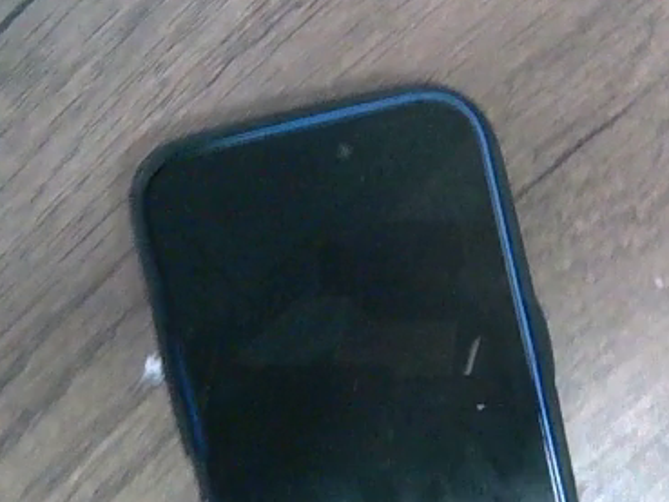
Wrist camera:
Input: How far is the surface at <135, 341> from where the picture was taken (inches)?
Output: About 6.3 inches
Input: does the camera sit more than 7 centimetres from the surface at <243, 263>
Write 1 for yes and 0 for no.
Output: 1
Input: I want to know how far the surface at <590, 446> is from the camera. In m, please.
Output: About 0.152 metres
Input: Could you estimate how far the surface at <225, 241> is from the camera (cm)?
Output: About 14.7 centimetres
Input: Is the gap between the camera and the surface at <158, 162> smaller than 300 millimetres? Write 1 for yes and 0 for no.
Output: 1
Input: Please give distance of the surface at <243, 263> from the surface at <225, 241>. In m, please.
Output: About 0.006 metres
